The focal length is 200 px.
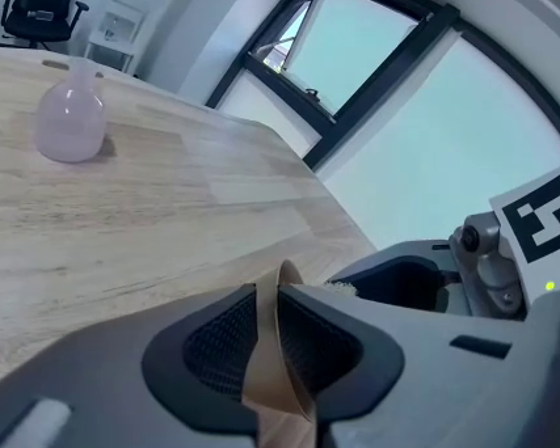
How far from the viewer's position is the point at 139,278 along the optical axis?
0.459 feet

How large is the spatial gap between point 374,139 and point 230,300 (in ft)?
3.33

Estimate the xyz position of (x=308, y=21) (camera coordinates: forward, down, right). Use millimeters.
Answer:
(983, -1451, 234)

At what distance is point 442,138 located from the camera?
0.70 m

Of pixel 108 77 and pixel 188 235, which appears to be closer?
pixel 188 235

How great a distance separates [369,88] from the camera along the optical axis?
73.9cm

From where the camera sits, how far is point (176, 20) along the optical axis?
1.02 metres

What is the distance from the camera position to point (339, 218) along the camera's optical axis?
1.912 ft

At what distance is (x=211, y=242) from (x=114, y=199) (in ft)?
0.36

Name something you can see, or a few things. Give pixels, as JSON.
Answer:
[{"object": "pale pink round bottle", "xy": [68, 122]}, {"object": "window wall", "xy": [403, 108]}]

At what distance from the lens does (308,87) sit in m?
1.19

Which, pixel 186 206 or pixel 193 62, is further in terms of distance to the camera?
pixel 193 62

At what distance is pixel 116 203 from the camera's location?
155 millimetres

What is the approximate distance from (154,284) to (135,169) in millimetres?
138

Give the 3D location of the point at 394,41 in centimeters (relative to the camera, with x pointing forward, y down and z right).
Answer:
(71.2, -95.4, 64.4)

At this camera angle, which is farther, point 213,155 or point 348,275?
point 213,155

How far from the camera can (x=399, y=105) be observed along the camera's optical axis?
2.513ft

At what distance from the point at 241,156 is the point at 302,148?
2.388ft
